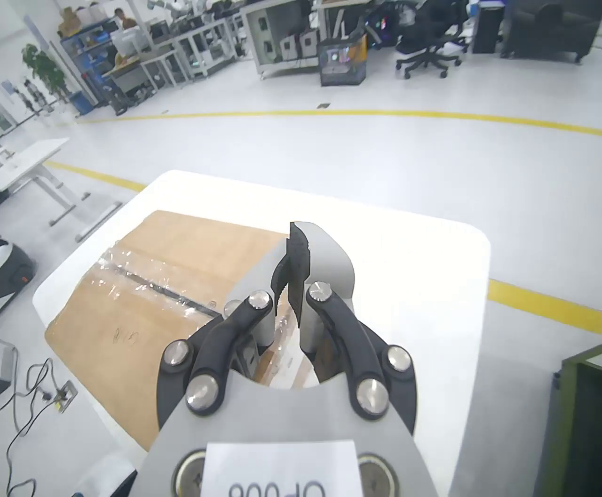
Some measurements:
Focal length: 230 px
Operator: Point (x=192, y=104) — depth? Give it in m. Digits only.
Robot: 3.40
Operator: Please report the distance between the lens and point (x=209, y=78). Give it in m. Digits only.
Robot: 4.23
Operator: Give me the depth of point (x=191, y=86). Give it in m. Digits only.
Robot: 4.13
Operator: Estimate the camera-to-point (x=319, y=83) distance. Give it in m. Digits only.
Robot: 2.73
